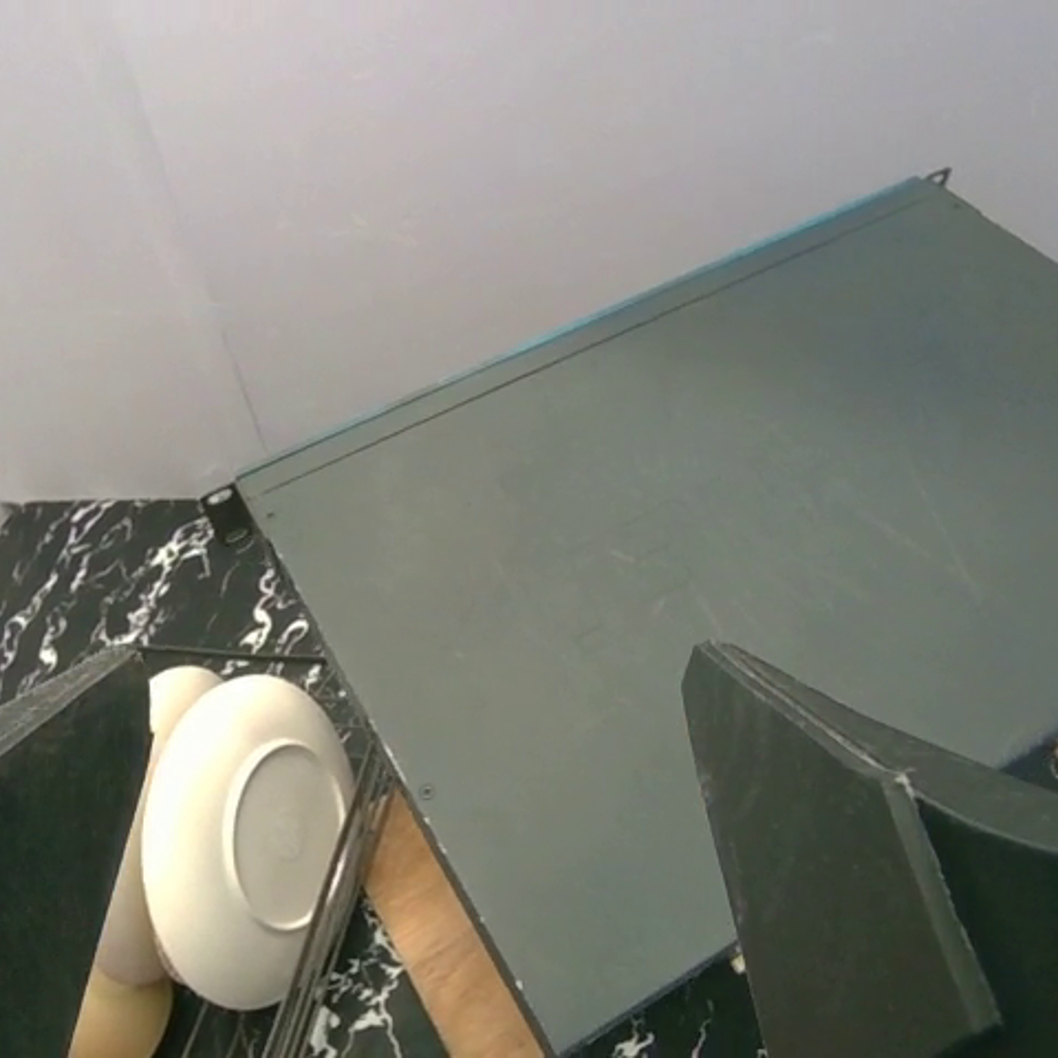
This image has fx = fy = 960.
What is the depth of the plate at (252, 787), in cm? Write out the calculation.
True size ≈ 18.5 cm
Edges: (188, 985), (285, 681)
Size in the image = √((285 − 188)² + (985 − 681)²) = 319 px
Distance = focal length × true size ÷ size in the image = 960 × 18.5 ÷ 319 = 55.7 cm
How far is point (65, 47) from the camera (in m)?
0.76
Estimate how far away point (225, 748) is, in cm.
55.8
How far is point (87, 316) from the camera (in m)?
0.94
